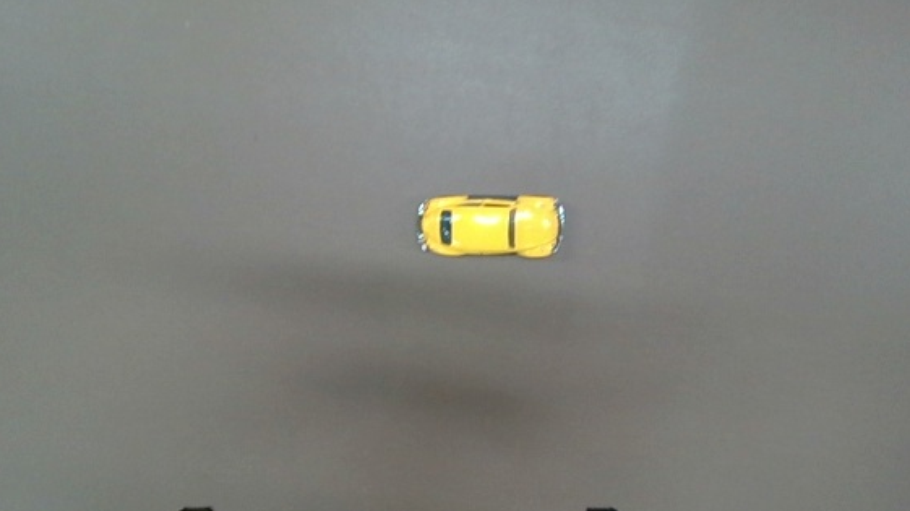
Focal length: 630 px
Question: The yellow beetle car at (459, 226) — real length?
Answer: 10.3 centimetres

Question: In this image, is the yellow beetle car at (459, 226) narrower than 2 centimetres? Reply YES or NO.
Answer: NO

Question: At what distance from the camera does the yellow beetle car at (459, 226) appear?
Answer: 44.2 centimetres

